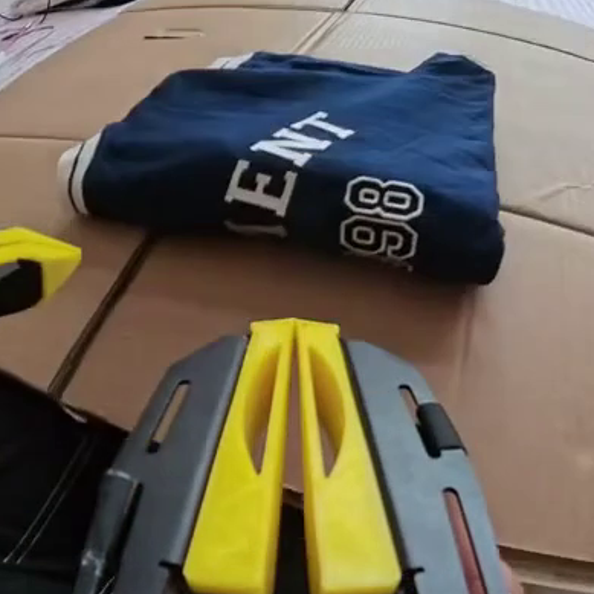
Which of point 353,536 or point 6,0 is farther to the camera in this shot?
point 6,0

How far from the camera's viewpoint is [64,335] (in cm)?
23.9

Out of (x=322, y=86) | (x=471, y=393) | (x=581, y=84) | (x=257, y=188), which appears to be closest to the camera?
(x=471, y=393)

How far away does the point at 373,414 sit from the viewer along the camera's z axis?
8.6cm

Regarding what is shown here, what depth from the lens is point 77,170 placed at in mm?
287

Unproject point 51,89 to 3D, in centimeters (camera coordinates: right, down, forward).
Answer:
(-32.5, -28.2, 48.0)

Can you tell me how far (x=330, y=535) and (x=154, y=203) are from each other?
0.820 feet

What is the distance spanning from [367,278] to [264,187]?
81 millimetres

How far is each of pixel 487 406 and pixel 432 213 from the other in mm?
106

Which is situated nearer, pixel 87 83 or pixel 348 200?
pixel 348 200

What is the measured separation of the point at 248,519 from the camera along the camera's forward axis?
0.07 m

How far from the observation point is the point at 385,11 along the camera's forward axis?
584mm

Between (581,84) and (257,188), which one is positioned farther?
(581,84)

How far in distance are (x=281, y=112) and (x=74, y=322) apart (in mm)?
203

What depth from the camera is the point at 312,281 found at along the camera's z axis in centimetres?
25.5

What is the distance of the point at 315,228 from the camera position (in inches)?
9.48

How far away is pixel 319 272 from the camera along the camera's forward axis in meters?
0.26

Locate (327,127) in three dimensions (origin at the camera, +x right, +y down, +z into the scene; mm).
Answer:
(21, -113, 274)

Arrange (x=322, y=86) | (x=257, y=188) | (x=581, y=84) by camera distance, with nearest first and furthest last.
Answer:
1. (x=257, y=188)
2. (x=322, y=86)
3. (x=581, y=84)

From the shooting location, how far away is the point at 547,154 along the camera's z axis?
337 millimetres

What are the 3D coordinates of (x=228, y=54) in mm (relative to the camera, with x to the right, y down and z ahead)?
(-84, -304, 485)

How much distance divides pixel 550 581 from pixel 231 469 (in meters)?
0.18

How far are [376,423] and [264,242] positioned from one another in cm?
20.3
